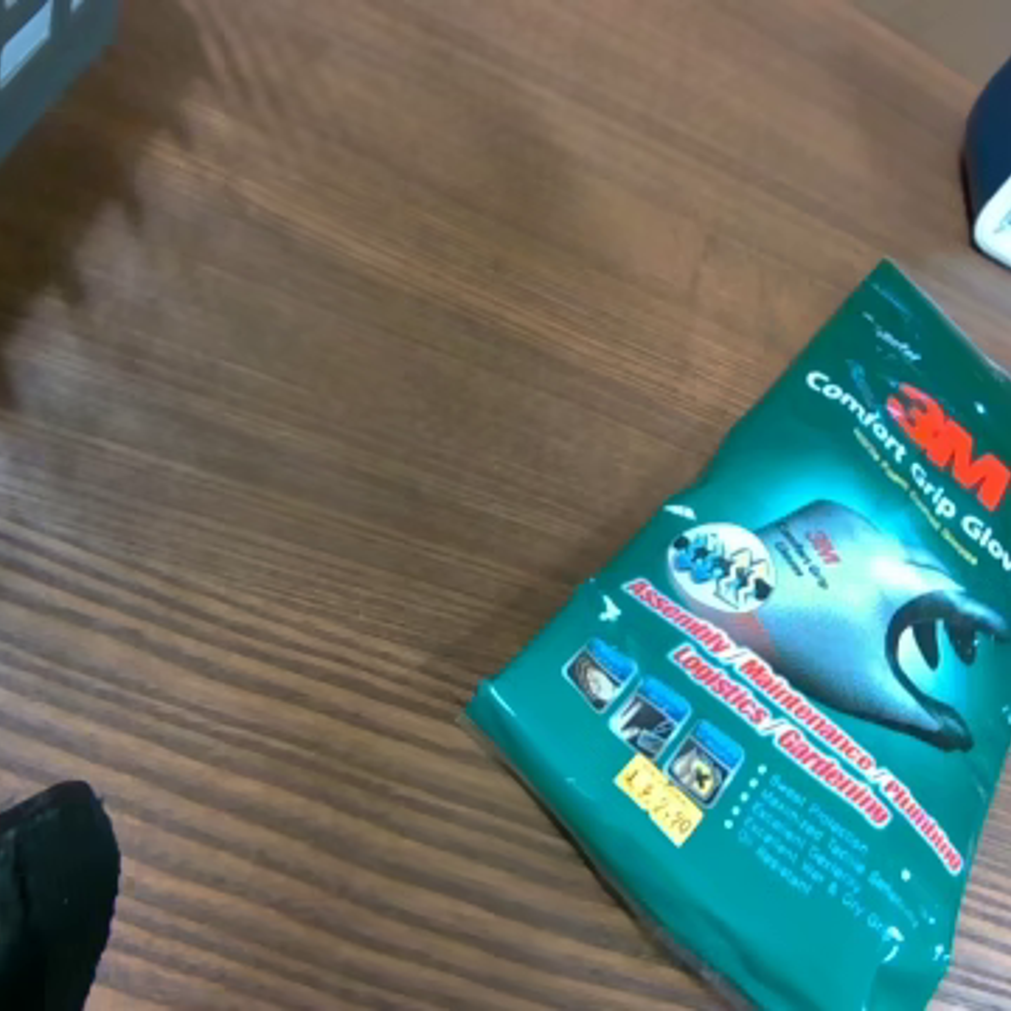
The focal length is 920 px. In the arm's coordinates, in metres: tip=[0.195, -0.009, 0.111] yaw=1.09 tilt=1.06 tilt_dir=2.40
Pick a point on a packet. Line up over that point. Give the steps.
Packet: pixel (748, 717)
Where the gripper would land: (330, 949)
Offset right in the image ≈ 0.092 m
Offset up in the image ≈ 0.056 m
Image right, in the arm's axes = (cos(yaw), sin(yaw)) = (cos(1.09), sin(1.09)) = (0.462, 0.887)
Image up, in the arm's axes = (-sin(yaw), cos(yaw)) = (-0.887, 0.462)
Move = offset right × image right + offset up × image up = 0.092 × (0.462, 0.887) + 0.056 × (-0.887, 0.462) = (-0.007, 0.107) m
New position = tip + move = (0.195, -0.009) + (-0.007, 0.107) = (0.188, 0.098) m
Length of the move = √((-0.007)² + 0.107²) = 0.107 m
Lined up before moving (within 0.02 m)? 0.107 ≥ 0.02, so no
